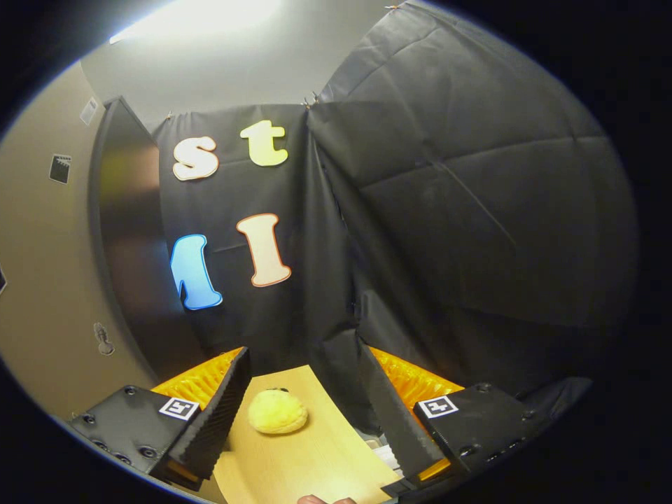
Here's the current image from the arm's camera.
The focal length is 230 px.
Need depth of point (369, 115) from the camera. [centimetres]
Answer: ~56.7 cm
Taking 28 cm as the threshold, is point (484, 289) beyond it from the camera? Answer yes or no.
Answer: yes
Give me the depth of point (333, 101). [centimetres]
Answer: ~72.2 cm
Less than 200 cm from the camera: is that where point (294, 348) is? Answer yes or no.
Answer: yes
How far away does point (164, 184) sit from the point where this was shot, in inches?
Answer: ~24.8 in
